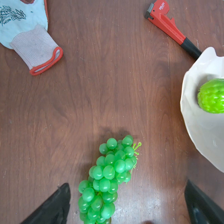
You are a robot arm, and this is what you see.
Along where the gripper points, the separation between its tips and the white glove at pixel column 16, row 25 is 8.4 in.
Measured left/right from the fingertips, the red wrench at pixel column 167, row 25 sits 4.1 in right.
To line the gripper up with the white glove at pixel column 16, row 25, it needs to move 7.9 in left.
In the pointing direction, the distance still to close between the jaws and the red wrench at pixel column 167, row 25 is 12.4 in.
